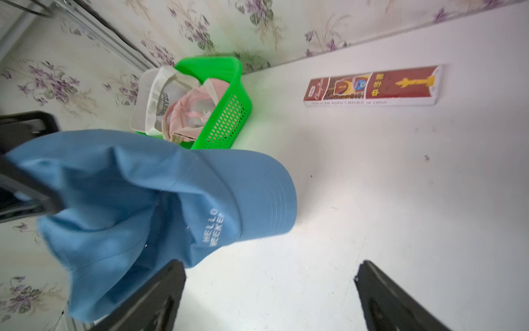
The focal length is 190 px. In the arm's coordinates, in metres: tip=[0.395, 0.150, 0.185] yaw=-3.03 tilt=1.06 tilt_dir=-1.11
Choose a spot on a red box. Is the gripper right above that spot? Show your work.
Red box: at (372, 85)
Going straight down, the gripper lands at: (343, 271)
Offset right in the picture ~ 0.090 m
Offset up in the picture ~ 0.236 m
Picture right, in the arm's axes = (cos(yaw), sin(yaw)) = (cos(-3.03), sin(-3.03)) = (-0.994, -0.111)
Picture up, in the arm's axes = (-sin(yaw), cos(yaw)) = (0.111, -0.994)
Move = offset right * picture right + offset up * picture up = 0.090 * (-0.994, -0.111) + 0.236 * (0.111, -0.994) = (-0.063, -0.245) m
Target = tip + move = (0.395, 0.150) + (-0.063, -0.245) = (0.332, -0.095) m
Distance to move = sqrt((-0.063)**2 + (-0.245)**2) = 0.253 m
Lined up (within 0.02 m)? 0.253 >= 0.02, so no
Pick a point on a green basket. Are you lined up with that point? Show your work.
Green basket: at (229, 120)
Going straight down, the gripper lands at: (343, 271)
Offset right in the picture ~ -0.176 m
Offset up in the picture ~ 0.265 m
Picture right, in the arm's axes = (cos(yaw), sin(yaw)) = (cos(-3.03), sin(-3.03)) = (-0.994, -0.111)
Picture up, in the arm's axes = (-sin(yaw), cos(yaw)) = (0.111, -0.994)
Move = offset right * picture right + offset up * picture up = -0.176 * (-0.994, -0.111) + 0.265 * (0.111, -0.994) = (0.204, -0.244) m
Target = tip + move = (0.395, 0.150) + (0.204, -0.244) = (0.599, -0.094) m
Distance to move = sqrt(0.204**2 + (-0.244)**2) = 0.318 m
Lined up (within 0.02 m)? 0.318 >= 0.02, so no
